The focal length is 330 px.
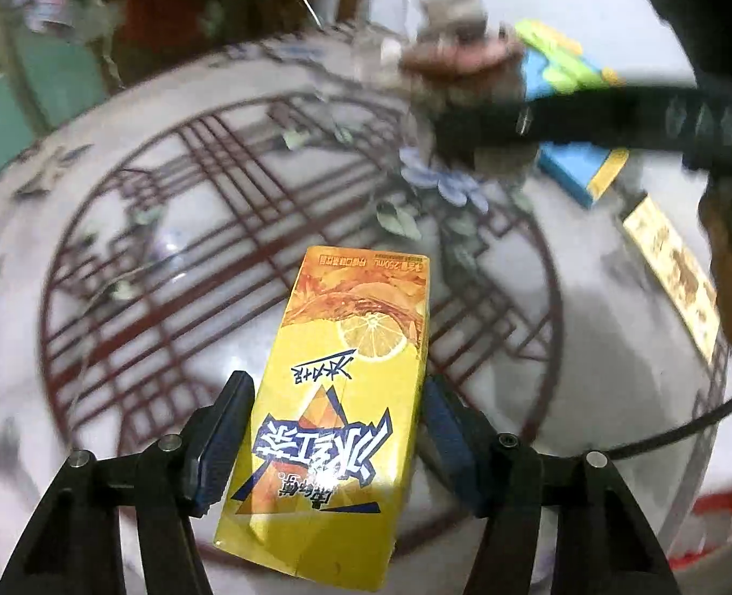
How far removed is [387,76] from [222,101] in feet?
0.989

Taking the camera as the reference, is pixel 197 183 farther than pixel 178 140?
No

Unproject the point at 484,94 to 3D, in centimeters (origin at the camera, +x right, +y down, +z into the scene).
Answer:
(4.6, -7.5, 10.2)

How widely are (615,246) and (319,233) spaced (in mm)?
311

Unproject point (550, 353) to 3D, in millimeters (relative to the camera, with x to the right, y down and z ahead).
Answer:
(136, 41, 213)

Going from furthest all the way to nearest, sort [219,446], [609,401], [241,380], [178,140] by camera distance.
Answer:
[178,140]
[609,401]
[241,380]
[219,446]

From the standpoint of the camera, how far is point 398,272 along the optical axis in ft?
0.462

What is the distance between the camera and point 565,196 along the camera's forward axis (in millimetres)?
304

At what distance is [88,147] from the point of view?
0.260m

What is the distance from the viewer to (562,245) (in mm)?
266

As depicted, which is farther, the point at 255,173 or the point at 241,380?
the point at 255,173

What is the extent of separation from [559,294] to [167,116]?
445 mm

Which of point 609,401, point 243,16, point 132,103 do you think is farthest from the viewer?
point 243,16

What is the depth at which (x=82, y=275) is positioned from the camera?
0.190 m

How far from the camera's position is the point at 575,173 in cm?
29.0

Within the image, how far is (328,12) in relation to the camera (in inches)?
19.82

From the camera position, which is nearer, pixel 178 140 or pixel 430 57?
pixel 430 57

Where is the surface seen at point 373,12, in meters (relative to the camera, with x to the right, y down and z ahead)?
(0.032, -0.580, 0.490)

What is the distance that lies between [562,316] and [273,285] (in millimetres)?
219

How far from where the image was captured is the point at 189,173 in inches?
9.80

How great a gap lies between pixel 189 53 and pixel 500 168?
40.13 inches

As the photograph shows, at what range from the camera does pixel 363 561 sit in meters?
0.073

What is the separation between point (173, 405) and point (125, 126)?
0.343 m
